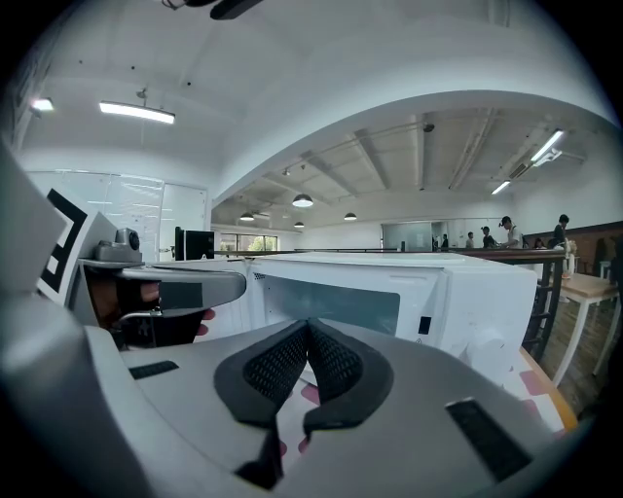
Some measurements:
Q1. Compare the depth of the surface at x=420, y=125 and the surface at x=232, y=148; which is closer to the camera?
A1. surface at x=420, y=125

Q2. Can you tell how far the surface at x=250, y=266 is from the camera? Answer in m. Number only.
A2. 0.30

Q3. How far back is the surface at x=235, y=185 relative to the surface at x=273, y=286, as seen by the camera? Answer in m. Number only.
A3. 1.92

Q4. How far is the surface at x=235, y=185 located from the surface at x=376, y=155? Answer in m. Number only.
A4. 3.37

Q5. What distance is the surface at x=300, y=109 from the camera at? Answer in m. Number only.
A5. 1.37

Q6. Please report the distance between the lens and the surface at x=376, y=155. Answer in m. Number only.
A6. 3.22

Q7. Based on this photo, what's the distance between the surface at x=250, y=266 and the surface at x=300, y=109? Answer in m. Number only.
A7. 1.97

